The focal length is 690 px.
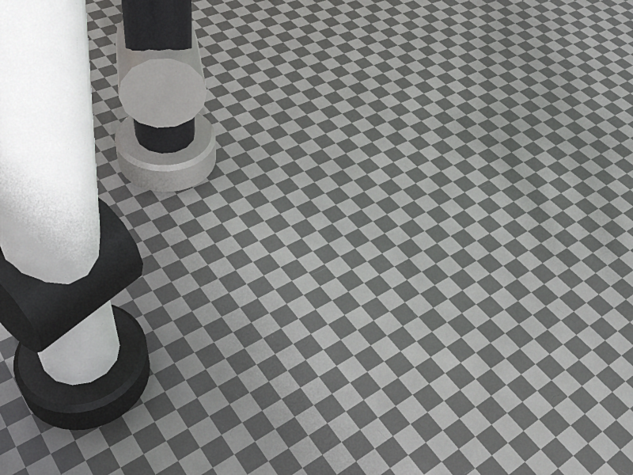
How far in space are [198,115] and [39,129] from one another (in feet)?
1.303

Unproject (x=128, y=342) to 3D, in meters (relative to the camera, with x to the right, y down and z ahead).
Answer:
(-0.139, 0.078, 0.511)

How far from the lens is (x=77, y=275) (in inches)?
15.65

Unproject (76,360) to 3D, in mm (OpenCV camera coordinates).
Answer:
(-161, 82, 463)

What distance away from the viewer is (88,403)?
1.567ft

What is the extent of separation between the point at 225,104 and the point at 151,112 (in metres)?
0.172

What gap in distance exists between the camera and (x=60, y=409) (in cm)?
47.5

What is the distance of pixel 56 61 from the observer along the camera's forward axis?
271 millimetres

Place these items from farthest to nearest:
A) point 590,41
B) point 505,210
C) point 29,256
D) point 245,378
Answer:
point 590,41, point 505,210, point 245,378, point 29,256

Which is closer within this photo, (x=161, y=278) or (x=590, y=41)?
(x=161, y=278)

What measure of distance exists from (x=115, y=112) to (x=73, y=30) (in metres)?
0.475

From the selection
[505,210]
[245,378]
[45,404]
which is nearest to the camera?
[45,404]

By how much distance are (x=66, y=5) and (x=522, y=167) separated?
57.2 cm

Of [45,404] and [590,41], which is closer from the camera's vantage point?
[45,404]

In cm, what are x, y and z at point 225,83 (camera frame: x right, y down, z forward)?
(-10.2, -17.3, 77.7)

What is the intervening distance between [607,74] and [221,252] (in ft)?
1.831

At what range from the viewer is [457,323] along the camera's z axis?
596 millimetres

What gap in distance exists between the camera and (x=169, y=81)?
57.1cm

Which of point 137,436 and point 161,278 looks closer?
point 137,436

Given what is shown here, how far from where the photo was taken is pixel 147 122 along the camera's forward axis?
1.962ft

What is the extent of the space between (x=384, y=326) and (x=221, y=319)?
0.451ft

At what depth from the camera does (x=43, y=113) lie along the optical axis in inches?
11.29

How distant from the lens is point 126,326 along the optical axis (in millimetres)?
520
